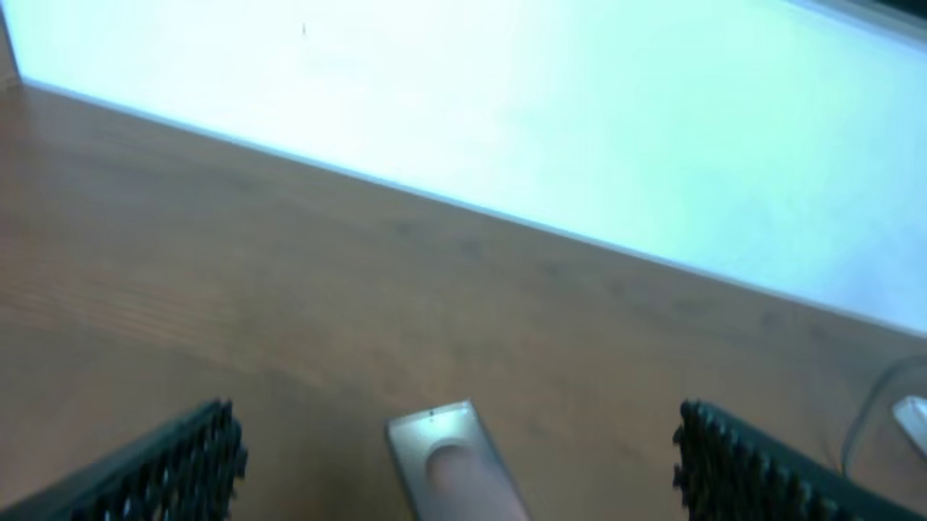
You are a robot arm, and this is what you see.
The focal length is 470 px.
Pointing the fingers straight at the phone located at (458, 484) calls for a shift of 0.006 meters to the left and 0.218 meters down.
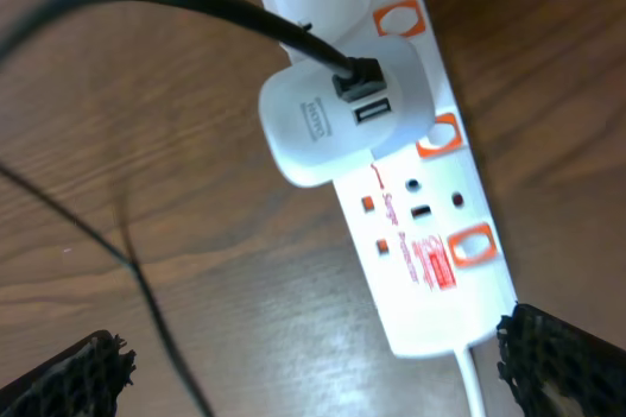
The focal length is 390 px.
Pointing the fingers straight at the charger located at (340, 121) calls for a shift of 0.016 meters to the right and 0.040 meters up.
